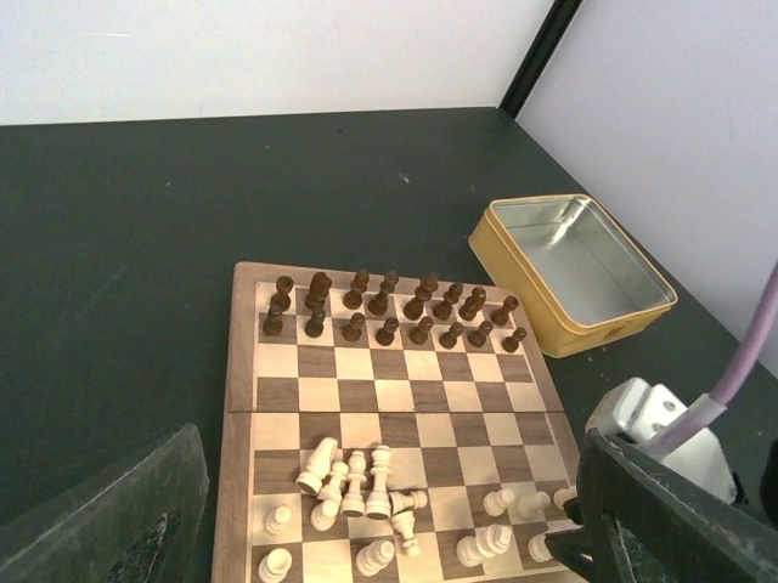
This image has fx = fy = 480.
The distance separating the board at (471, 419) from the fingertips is 311 mm.
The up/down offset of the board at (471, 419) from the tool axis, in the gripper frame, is 190 mm down.
